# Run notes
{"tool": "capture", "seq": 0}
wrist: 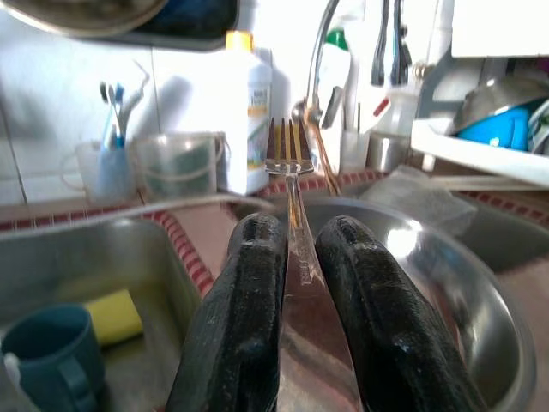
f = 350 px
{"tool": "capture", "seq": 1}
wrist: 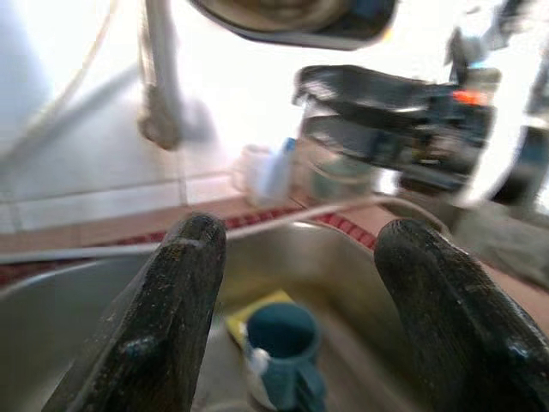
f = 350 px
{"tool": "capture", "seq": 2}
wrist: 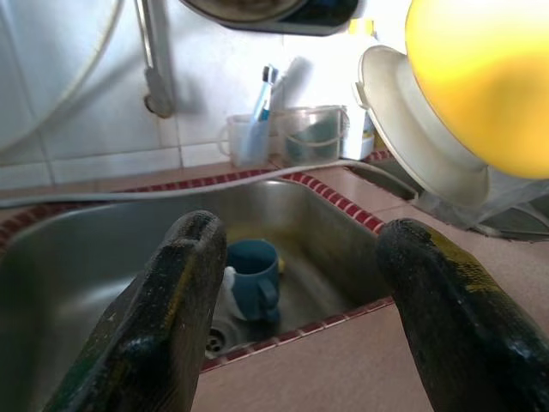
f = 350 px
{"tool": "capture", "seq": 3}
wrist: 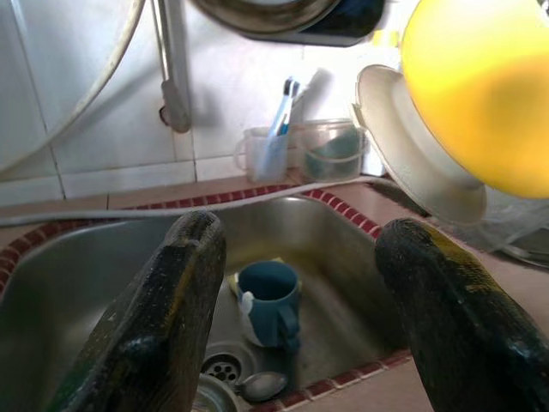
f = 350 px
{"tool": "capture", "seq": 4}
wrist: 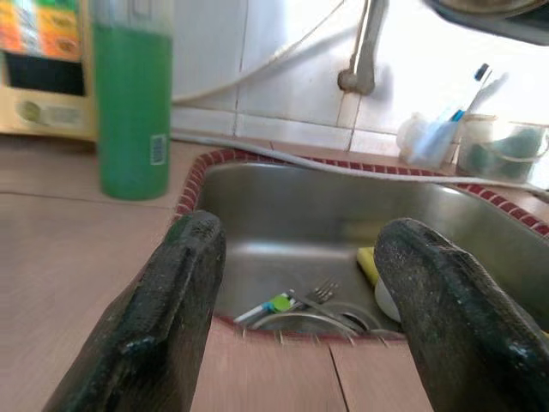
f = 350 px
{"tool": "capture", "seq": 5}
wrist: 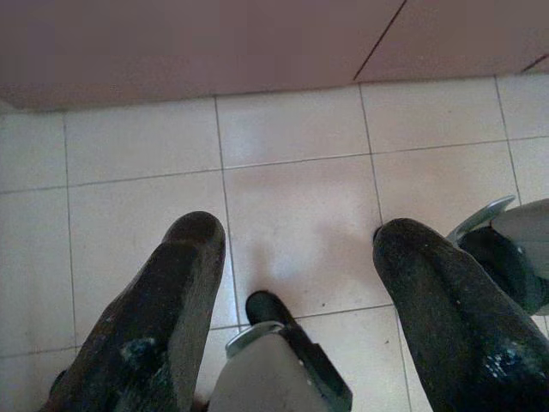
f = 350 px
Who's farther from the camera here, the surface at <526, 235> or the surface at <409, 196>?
the surface at <409, 196>

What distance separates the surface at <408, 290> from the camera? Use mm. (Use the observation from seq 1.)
approximately 86 millimetres

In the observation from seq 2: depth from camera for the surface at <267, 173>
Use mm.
approximately 557 millimetres

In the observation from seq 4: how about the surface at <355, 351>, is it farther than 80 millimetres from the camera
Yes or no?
yes

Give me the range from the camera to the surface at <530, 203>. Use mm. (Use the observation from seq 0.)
approximately 539 millimetres

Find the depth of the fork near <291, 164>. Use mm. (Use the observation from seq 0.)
approximately 160 millimetres

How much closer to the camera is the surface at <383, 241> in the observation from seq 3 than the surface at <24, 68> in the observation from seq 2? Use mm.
348 millimetres

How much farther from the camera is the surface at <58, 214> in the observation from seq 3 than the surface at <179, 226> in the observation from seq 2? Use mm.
343 millimetres

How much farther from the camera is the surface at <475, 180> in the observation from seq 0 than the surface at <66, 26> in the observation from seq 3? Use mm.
177 millimetres

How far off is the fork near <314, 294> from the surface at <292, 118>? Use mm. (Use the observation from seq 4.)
approximately 270 millimetres

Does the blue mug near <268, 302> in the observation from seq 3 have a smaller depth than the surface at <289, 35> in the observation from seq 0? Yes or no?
yes

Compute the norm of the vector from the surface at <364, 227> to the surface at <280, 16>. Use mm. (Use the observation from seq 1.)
approximately 269 millimetres

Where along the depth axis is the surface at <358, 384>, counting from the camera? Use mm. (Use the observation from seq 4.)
approximately 164 millimetres

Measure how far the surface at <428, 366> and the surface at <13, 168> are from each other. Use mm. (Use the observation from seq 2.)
approximately 582 millimetres

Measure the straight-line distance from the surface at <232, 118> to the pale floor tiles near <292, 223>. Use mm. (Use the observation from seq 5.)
approximately 232 millimetres

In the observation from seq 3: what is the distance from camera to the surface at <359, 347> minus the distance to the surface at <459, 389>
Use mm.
approximately 378 millimetres

